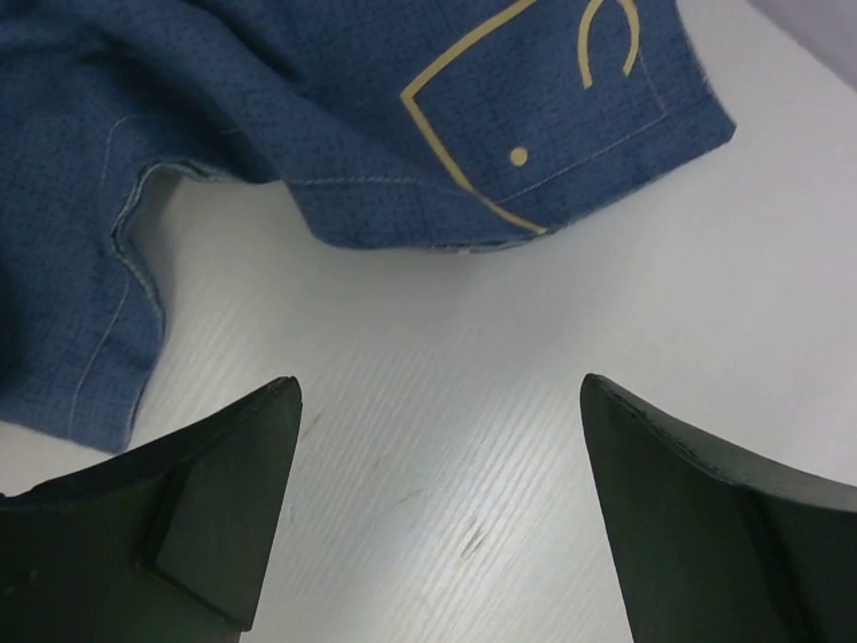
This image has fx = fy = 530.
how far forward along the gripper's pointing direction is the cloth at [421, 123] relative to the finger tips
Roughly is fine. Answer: approximately 0.10 meters
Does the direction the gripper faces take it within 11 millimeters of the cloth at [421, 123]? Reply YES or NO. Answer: NO
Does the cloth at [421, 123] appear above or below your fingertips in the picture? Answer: above
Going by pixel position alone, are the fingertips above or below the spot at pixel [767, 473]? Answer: above
